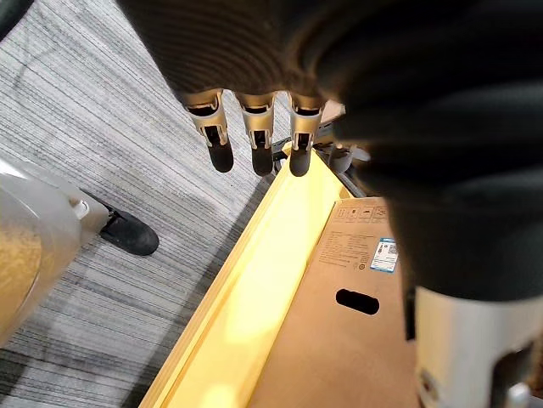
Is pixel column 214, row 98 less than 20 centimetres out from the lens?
Yes.
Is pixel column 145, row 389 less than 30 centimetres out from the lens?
No.
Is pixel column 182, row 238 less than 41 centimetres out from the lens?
No.
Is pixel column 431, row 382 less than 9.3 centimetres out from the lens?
Yes.
